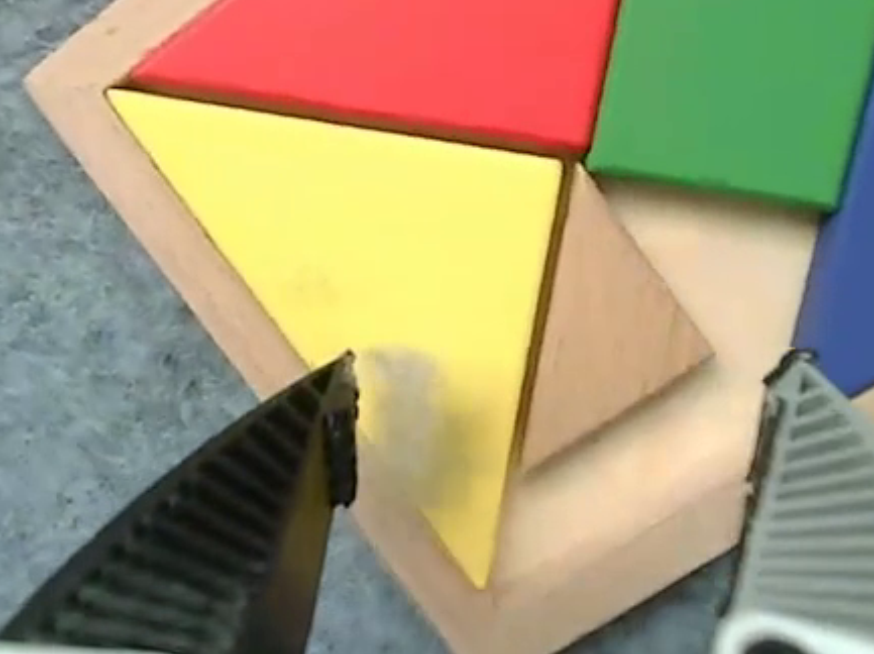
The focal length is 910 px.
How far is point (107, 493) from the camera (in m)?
0.155
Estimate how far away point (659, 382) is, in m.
0.137
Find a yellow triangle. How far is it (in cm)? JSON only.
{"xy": [388, 245], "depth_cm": 13.8}
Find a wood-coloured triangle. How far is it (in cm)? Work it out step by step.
Pixel: (620, 340)
Edge pixels: (547, 316), (708, 346)
Size in pixels = sqrt((708 - 547)^2 + (346 - 316)^2) = 164 px
Real size ≈ 2.4 cm
Depth = focal length * real size / size in pixels = 910 * 2.4 / 164 = 13.3 cm
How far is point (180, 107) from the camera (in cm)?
13.8
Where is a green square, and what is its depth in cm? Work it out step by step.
Pixel: (745, 39)
Edge pixels: (615, 46), (866, 85)
Size in pixels = sqrt((866 - 615)^2 + (85 - 46)^2) = 254 px
Real size ≈ 3.5 cm
Depth = focal length * real size / size in pixels = 910 * 3.5 / 254 = 12.5 cm
